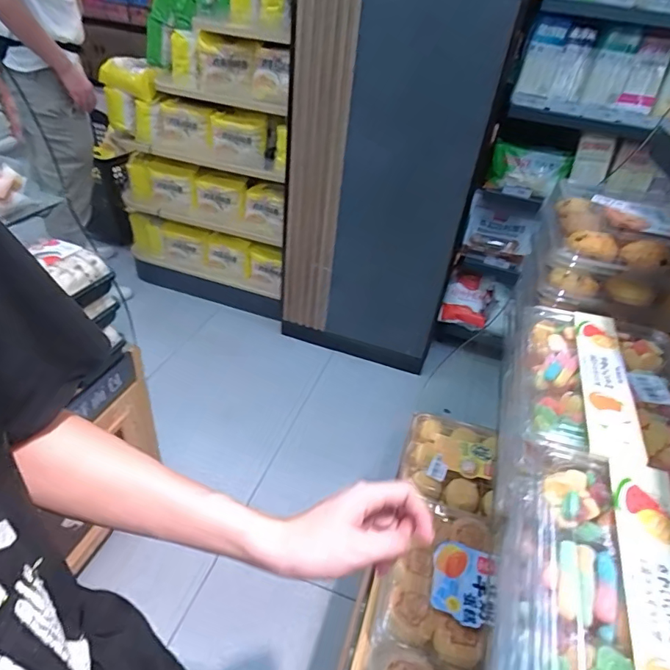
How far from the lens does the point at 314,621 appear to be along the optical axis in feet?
3.79

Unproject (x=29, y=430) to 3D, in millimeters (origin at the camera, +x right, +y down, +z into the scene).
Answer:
(-204, 63, 312)

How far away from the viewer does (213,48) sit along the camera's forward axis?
1.58m

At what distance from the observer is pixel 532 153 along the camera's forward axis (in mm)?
1595

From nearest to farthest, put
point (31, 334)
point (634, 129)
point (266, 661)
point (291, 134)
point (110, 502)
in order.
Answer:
point (31, 334), point (110, 502), point (266, 661), point (634, 129), point (291, 134)

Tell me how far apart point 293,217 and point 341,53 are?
1.968ft

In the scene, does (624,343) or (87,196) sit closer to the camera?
(624,343)

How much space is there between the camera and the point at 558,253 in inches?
20.84

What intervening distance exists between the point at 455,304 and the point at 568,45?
36.71 inches

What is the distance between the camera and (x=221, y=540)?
33.7cm

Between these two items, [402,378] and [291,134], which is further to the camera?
[402,378]

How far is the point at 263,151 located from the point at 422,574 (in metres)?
1.52

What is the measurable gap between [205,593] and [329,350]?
104.9 centimetres

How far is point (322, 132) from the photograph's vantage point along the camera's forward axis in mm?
1608

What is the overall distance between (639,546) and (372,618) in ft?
1.62

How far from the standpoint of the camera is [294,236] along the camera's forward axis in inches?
73.17

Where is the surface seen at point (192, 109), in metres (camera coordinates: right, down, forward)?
(-0.521, -0.821, 1.705)

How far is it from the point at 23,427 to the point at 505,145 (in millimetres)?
1693

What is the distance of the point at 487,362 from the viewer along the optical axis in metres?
1.83

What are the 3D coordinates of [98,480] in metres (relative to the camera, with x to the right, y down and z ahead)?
(-0.167, 0.102, 0.330)

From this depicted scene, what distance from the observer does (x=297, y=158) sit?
5.545 feet

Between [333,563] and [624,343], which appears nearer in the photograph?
[333,563]

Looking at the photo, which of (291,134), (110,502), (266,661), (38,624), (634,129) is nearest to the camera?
(38,624)
